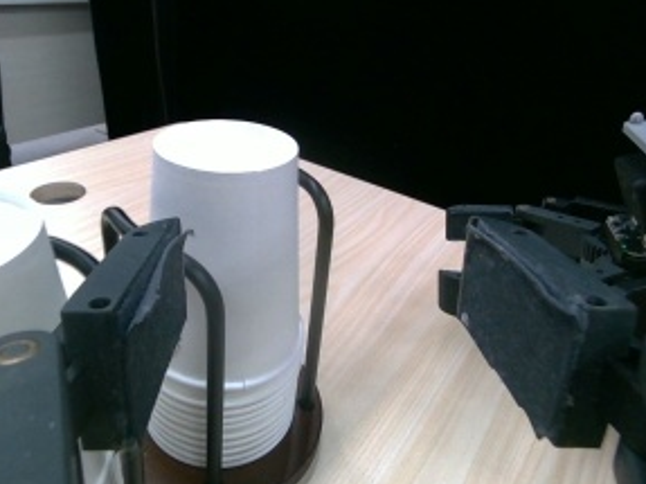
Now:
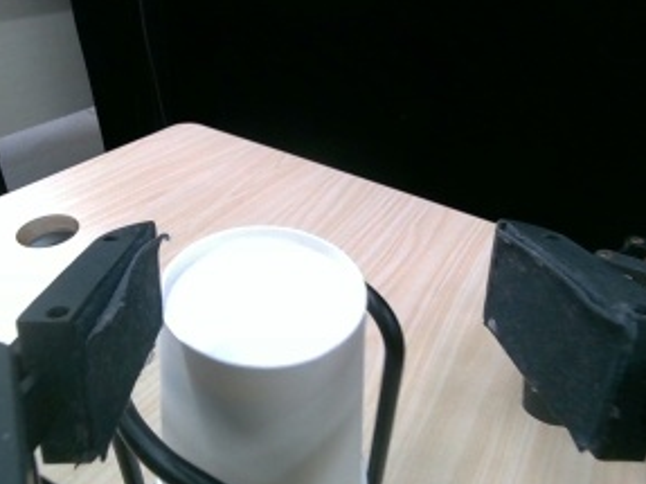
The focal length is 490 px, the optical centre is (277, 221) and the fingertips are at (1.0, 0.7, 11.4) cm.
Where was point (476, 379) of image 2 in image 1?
[418, 320]
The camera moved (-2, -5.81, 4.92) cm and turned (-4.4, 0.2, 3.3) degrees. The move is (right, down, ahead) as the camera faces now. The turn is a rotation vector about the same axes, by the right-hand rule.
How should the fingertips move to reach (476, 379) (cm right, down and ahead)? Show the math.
In image 1: (418, 320)
Lens distortion: small
Without the rotation = (418, 320) rotated by (4.4, -0.2, -3.3) degrees = (419, 273)
Shift in y = 273 - 379 = -106 px
Pixels from centre = 273 - 221 = 52 px
Depth = (focal length * move down - pixels from centre * move ahead) / shift = (490 * (-5.81) - 52 * 4.92) / (-106) = (-2846.9 - 255.84) / (-106) = -3102.74 / (-106) = 29.3 cm
Right of the camera = (x - centre x) * depth / focal length = (476 - 277) * 29.3 / 490 = 11.9 cm
Down from the camera = (y - centre y) * depth / focal length = (379 - 221) * 29.3 / 490 = 9.4 cm
From the fingertips = (right, down, depth) - fingertips = (11.9, 9.4, 29.3) - (1.0, 0.7, 11.4) = (10.9, 8.7, 17.9) cm
Would the fingertips close on that exact spot? no
